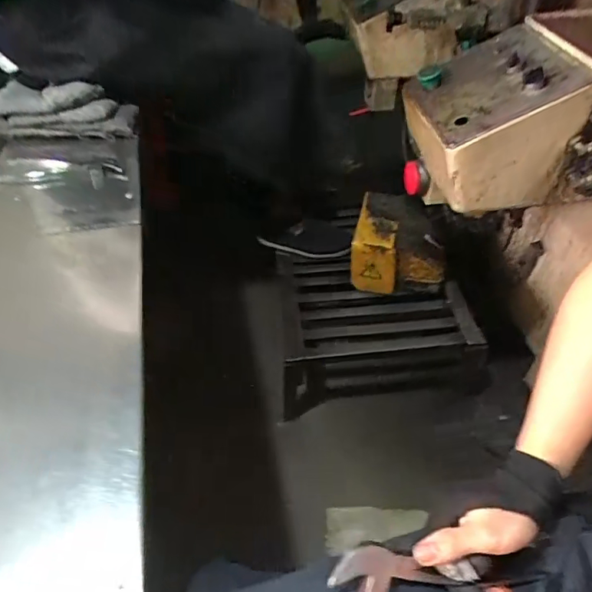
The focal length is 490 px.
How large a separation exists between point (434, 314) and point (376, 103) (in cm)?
55.5

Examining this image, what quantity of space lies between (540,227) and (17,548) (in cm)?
117.5

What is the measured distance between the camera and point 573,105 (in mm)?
698

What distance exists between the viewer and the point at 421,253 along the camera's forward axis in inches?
47.19

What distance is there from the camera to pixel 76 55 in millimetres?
795

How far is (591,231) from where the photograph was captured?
0.99 meters

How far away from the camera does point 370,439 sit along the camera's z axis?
1.34 m

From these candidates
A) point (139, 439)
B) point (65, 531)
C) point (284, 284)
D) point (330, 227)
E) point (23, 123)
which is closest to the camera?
point (65, 531)

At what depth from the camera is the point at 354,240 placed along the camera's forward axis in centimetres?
114.5

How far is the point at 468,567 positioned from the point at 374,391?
95.6cm

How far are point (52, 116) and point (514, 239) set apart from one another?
1.09m

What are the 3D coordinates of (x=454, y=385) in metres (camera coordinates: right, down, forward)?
(0.441, 0.249, 1.368)

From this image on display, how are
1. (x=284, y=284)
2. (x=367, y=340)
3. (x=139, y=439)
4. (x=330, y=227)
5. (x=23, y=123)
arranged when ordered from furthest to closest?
(x=330, y=227) > (x=284, y=284) > (x=367, y=340) > (x=23, y=123) > (x=139, y=439)

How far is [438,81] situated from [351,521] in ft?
2.27

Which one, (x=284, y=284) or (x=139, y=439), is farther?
(x=284, y=284)

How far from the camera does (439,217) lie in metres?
1.23

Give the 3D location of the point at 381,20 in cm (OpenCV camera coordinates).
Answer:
(18.8, -60.7, 107.9)

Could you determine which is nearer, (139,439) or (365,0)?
(139,439)

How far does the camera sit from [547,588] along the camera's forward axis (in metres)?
0.41

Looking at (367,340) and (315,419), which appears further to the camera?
(315,419)

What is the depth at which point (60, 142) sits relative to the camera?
2.796 feet

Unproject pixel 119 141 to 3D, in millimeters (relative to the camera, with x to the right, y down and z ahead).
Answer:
(-308, -269, 857)

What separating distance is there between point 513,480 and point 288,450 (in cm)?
96.5
